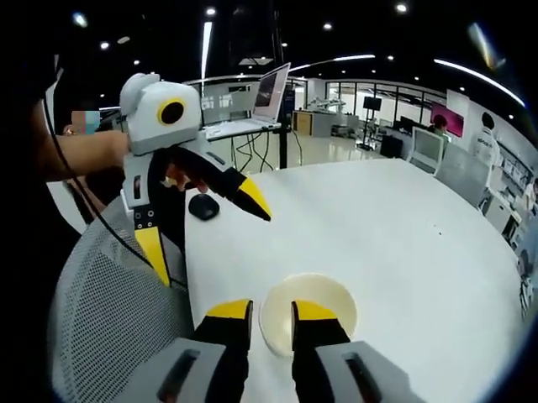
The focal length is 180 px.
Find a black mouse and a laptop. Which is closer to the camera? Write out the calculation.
Black mouse: pixel (203, 207), depth ≈ 39.8 cm
Laptop: pixel (256, 105), depth ≈ 73.4 cm
Comparison: 39.8 < 73.4
Answer: black mouse
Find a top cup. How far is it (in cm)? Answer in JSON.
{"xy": [324, 288], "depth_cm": 13.7}
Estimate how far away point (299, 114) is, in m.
4.491
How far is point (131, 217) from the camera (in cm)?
11.9
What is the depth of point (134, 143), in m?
0.120
